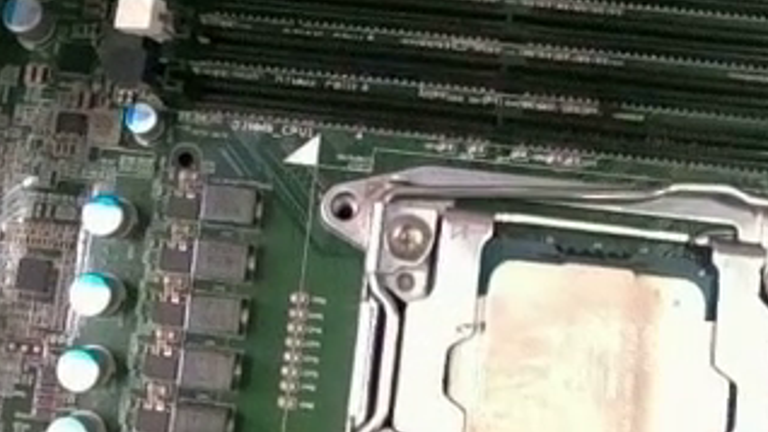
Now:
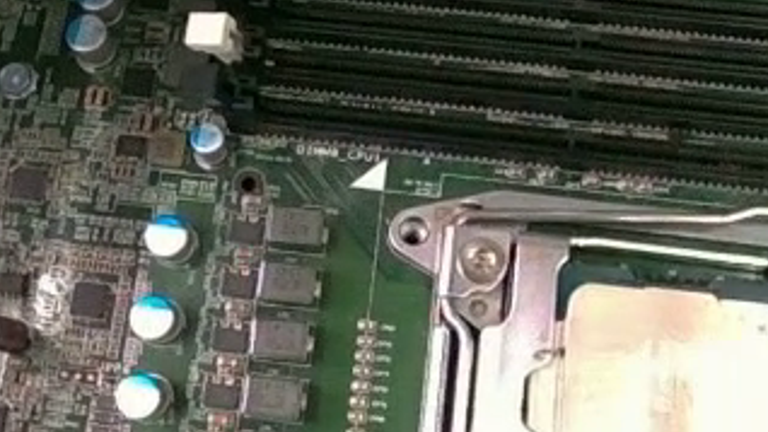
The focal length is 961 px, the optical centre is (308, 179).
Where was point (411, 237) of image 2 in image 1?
[343, 212]
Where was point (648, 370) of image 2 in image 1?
[566, 342]
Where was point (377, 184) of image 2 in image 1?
[311, 159]
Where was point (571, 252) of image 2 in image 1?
[495, 227]
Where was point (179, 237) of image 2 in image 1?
[115, 217]
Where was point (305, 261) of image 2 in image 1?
[239, 237]
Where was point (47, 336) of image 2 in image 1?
out of view
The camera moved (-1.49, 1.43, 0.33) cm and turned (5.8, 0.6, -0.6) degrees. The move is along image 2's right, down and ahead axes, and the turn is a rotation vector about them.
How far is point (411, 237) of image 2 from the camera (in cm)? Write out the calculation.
Match in image 1: (343, 212)
Lens distortion: small
Corrected for the turn = (343, 212) rotated by (-5.8, -0.6, 0.6) degrees = (332, 310)
Disparity in x = 332 − 411 = -79 px
Pixels from centre = 332 − 308 = 24 px
Depth = (focal length × move right − pixels from centre × move ahead) / disparity = (961 × (-1.49) − 24 × 0.33) / (-79) = (-1431.89 − 7.92) / (-79) = -1439.81 / (-79) = 18.2 cm
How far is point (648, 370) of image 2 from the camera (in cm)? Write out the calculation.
Match in image 1: (566, 342)
Lens distortion: small
Corrected for the turn = (566, 342) rotated by (-5.8, -0.6, 0.6) degrees = (559, 446)
Disparity in x = 559 − 648 = -89 px
Pixels from centre = 559 − 308 = 251 px
Depth = (focal length × move right − pixels from centre × move ahead) / disparity = (961 × (-1.49) − 251 × 0.33) / (-89) = (-1431.89 − 82.83) / (-89) = -1514.72 / (-89) = 17.0 cm
